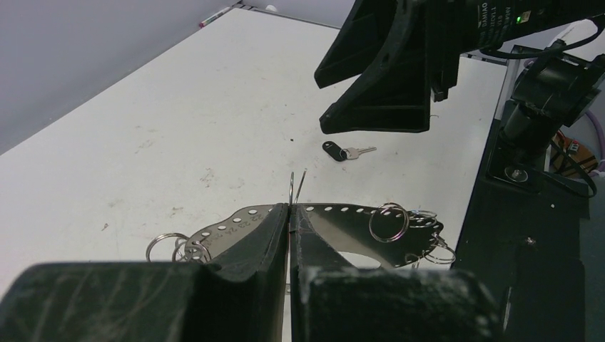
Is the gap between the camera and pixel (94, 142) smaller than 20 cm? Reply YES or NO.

NO.

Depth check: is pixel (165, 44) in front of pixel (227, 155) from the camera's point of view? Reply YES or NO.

NO.

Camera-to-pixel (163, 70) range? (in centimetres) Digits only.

67.1

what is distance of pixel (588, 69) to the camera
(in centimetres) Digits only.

35.2

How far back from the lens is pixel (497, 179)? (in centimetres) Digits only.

43.9

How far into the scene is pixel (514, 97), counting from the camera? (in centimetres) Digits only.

41.2

